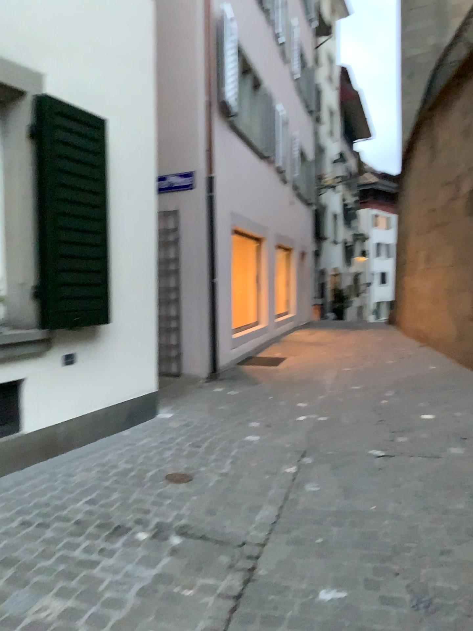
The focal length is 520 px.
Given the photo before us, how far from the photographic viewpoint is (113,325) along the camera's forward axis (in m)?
4.33

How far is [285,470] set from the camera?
11.6 ft

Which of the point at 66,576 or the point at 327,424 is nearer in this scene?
the point at 66,576

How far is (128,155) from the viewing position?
4.46m

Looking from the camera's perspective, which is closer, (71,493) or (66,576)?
(66,576)

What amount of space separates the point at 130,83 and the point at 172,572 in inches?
152

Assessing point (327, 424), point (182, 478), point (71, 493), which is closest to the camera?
point (71, 493)

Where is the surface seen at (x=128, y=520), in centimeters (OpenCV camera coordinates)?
(-57, 112, 278)

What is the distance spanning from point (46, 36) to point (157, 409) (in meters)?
3.17

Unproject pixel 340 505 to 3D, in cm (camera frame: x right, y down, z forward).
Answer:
(60, 112, 299)

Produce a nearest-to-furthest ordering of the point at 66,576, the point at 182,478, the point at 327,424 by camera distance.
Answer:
the point at 66,576
the point at 182,478
the point at 327,424

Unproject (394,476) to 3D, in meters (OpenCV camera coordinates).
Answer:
(1.02, 1.07, 3.37)

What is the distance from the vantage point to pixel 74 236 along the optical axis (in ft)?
12.3

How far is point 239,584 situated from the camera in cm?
225

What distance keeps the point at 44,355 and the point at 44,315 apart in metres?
0.31

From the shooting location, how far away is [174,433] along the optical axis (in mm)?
4285

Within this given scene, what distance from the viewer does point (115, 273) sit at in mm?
4336

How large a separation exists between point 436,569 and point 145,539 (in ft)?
4.45

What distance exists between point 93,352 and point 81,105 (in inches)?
73.7

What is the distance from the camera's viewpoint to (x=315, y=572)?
2.33 m

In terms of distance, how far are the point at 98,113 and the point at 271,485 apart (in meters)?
3.05

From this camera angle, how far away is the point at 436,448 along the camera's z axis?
380cm
